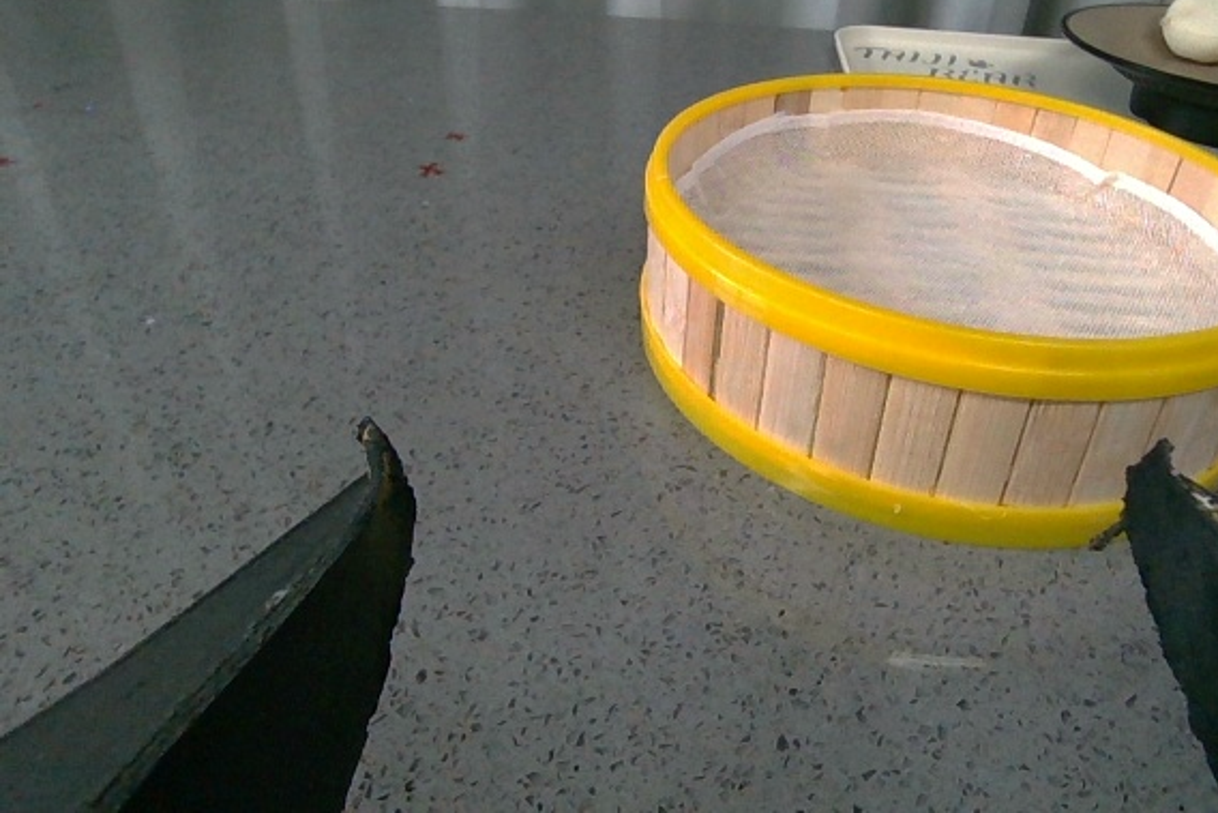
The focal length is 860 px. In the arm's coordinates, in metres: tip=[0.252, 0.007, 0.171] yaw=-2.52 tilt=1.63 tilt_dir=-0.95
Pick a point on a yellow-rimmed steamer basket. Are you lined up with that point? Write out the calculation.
Yellow-rimmed steamer basket: pixel (955, 432)
Where the gripper would land if lowered straight down: below the picture
Gap right in the picture ~ 0.062 m
Gap up in the picture ~ 0.101 m
Picture right, in the arm's axes = (cos(yaw), sin(yaw)) = (cos(-2.52), sin(-2.52)) = (-0.813, -0.582)
Picture up, in the arm's axes = (-sin(yaw), cos(yaw)) = (0.582, -0.813)
Move = gap right * picture right + gap up * picture up = 0.062 * (-0.813, -0.582) + 0.101 * (0.582, -0.813) = (0.008, -0.118) m
Target = tip + move = (0.252, 0.007) + (0.008, -0.118) = (0.260, -0.111) m
Length of the move = sqrt(0.008**2 + (-0.118)**2) = 0.118 m
Lined up (within 0.02 m)? 0.118 >= 0.02, so no
